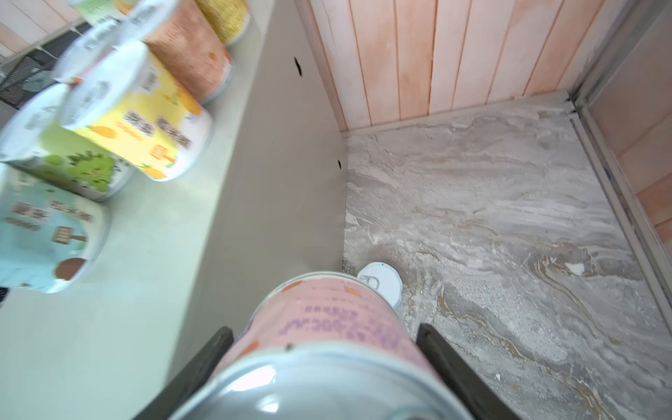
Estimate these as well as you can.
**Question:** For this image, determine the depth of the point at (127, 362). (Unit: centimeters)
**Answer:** Approx. 13.6 centimeters.

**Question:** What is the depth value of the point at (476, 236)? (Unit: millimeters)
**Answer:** Approx. 417 millimeters.

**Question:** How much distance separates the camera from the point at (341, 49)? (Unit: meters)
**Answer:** Approx. 0.473 meters.

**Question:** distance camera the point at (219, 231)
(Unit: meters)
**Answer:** Approx. 0.166 meters.

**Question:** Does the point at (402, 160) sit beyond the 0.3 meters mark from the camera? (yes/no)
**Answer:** Yes.

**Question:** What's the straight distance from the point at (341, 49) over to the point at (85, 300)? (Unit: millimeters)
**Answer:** Approx. 517 millimeters.

